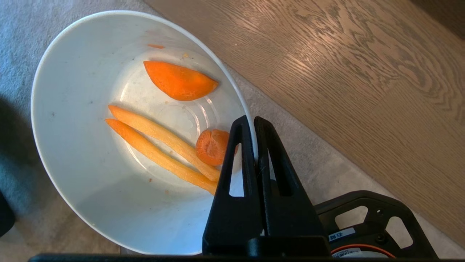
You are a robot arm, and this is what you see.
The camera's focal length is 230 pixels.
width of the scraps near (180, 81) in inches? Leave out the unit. 0.8
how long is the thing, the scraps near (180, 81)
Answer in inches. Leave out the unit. 1.6
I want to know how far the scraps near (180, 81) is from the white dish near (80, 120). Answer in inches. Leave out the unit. 2.7
